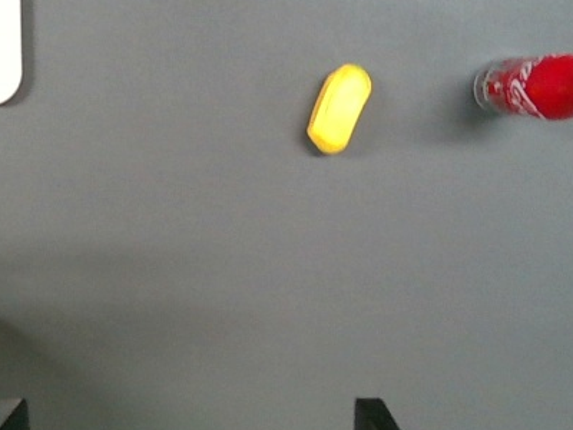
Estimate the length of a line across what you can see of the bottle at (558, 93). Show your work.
Real size ≈ 4.7 cm
Edges: (558, 55), (558, 118)
Size in the image = 118 − 55 = 63 px
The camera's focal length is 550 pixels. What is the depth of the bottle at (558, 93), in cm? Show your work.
Distance from the camera = focal length × real size ÷ size in the image = 550 × 4.7 ÷ 63 = 41.0 cm
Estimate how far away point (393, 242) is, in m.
0.57
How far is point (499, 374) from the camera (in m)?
0.60
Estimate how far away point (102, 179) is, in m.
0.56
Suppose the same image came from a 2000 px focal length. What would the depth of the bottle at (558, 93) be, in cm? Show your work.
Distance from the camera = focal length × real size ÷ size in the image = 2000 × 4.7 ÷ 63 = 149.2 cm
